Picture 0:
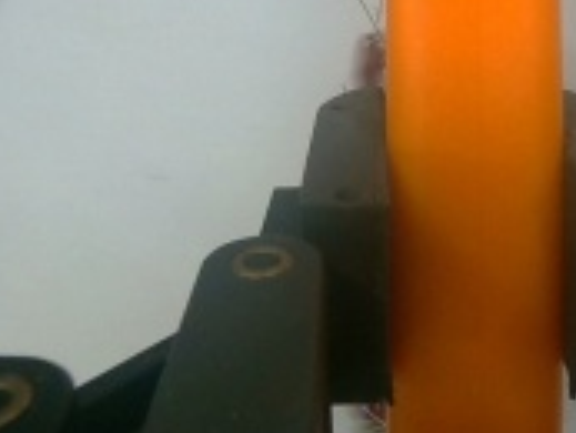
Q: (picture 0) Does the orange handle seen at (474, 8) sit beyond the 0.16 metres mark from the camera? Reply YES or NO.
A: NO.
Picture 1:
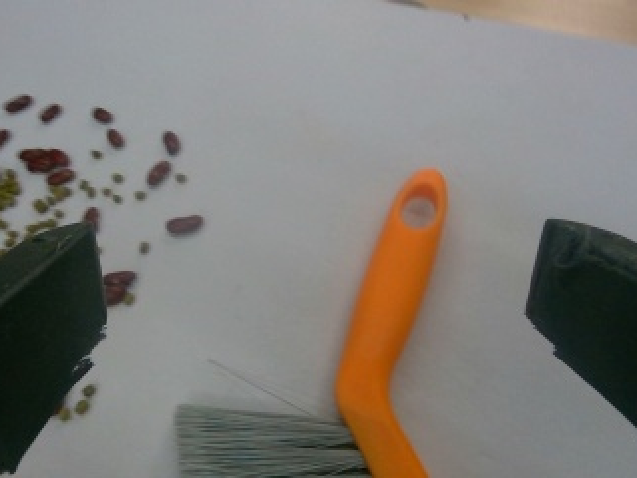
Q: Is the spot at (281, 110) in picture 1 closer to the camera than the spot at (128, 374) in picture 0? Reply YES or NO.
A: NO.
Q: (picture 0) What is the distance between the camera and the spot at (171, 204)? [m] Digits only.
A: 0.246
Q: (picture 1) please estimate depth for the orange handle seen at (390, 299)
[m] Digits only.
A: 0.170
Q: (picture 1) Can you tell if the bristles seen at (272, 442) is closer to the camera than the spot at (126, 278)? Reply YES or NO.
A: YES.
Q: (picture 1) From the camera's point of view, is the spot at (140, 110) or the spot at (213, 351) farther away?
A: spot at (140, 110)
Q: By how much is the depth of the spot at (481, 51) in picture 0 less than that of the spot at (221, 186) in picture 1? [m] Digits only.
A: 0.150
